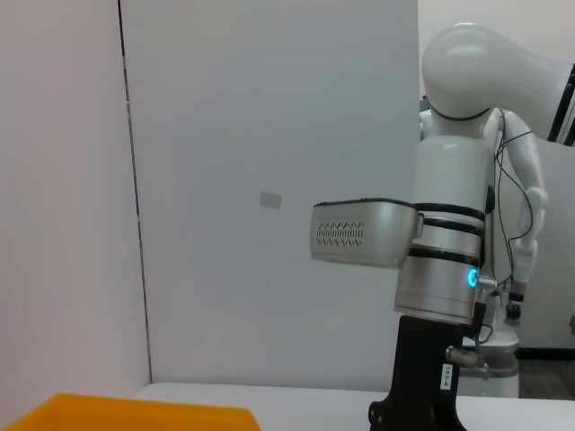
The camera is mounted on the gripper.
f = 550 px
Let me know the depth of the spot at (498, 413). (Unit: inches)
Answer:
Roughly 25.9in.
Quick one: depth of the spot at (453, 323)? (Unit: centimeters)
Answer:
47.9cm, roughly.
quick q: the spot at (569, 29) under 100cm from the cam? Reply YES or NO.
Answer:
NO.
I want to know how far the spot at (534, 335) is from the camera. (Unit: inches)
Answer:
About 104.4in.
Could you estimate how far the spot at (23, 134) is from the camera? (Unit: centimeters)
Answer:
The spot at (23, 134) sits about 57.2cm away.
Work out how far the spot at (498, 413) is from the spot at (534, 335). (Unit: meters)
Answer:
About 2.234m apart.
